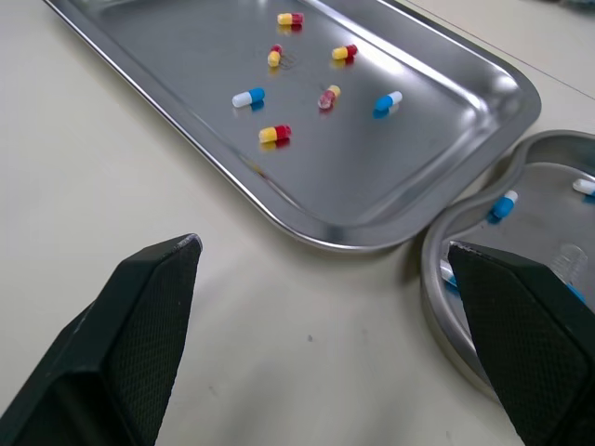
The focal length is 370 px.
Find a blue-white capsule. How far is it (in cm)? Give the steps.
Pixel: (255, 95)
Edges: (233, 102), (264, 92)
Size in the image = √((264 - 233)² + (102 - 92)²) = 33 px
Real size ≈ 2.1 cm
Distance = focal length × real size / size in the image = 370 × 2.1 / 33 = 23.5 cm
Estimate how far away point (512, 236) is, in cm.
19.1
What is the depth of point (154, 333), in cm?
6.9
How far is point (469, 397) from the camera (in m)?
0.140
